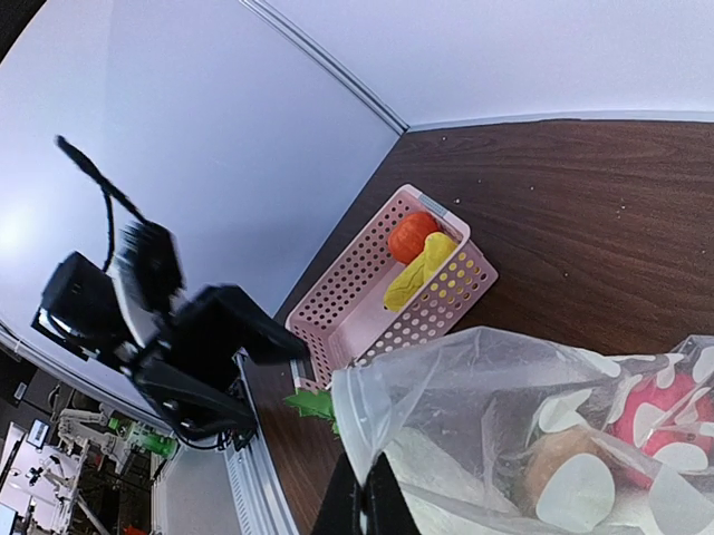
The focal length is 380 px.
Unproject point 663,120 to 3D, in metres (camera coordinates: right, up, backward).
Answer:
(0.366, 0.176, -0.335)

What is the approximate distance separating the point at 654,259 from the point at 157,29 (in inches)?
38.73

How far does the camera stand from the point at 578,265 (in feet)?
1.158

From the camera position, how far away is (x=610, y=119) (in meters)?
0.406

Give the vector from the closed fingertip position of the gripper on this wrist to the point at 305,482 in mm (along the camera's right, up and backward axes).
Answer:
(-84, -258, -388)

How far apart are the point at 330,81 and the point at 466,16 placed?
18.77 inches

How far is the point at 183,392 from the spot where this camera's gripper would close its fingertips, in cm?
15.2

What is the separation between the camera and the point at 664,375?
0.222 meters

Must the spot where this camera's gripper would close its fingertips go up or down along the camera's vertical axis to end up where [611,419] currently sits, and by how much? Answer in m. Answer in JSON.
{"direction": "down", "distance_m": 0.058}

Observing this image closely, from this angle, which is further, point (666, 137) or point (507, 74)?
point (507, 74)

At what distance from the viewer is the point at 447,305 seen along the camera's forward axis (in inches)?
16.64

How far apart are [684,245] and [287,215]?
31.31 inches

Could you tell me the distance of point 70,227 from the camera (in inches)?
26.53

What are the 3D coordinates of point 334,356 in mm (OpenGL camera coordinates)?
(-44, -143, -583)

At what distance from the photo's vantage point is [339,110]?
88.7 cm

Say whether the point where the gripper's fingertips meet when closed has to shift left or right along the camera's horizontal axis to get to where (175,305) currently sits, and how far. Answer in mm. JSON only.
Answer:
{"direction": "left", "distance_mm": 132}

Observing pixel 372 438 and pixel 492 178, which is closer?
pixel 372 438

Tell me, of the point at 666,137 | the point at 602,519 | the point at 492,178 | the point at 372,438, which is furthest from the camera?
the point at 492,178

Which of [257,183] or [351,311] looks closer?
[351,311]

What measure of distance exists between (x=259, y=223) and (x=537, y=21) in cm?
70.8

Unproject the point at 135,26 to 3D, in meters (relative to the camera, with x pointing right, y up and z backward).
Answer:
(-0.515, 0.543, -0.632)

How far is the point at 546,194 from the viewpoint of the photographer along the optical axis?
440mm

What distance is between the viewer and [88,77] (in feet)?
2.023

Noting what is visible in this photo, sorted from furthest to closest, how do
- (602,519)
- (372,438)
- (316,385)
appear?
(316,385) → (602,519) → (372,438)

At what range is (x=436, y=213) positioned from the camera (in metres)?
0.454

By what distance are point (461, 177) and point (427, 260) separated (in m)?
0.243

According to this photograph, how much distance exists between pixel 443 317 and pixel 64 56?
944 mm
